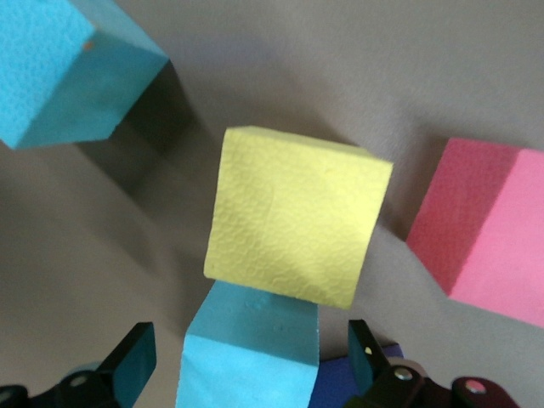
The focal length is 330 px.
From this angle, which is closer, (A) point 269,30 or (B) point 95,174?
(A) point 269,30

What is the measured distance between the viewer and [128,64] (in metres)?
0.145

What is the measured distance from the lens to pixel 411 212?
176 mm

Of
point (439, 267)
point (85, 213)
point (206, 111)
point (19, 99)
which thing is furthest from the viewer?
point (85, 213)

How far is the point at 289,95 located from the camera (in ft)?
0.544

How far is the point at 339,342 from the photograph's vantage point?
20.1 centimetres

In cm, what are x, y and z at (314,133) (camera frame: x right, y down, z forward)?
(2.1, -3.7, 16.9)

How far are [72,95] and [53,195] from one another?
0.088 meters

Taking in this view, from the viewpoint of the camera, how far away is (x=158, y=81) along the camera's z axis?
0.562ft

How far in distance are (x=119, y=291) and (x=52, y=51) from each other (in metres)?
0.143

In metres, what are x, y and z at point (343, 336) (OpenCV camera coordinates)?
(0.042, 0.079, 0.199)

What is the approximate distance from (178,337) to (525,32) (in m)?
0.248

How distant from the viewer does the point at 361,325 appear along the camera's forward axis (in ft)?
0.468

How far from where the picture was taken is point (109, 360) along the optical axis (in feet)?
0.378

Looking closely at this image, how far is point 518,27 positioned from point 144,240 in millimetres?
219

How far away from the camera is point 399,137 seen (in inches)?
6.52

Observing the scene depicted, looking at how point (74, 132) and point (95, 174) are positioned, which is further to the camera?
point (95, 174)
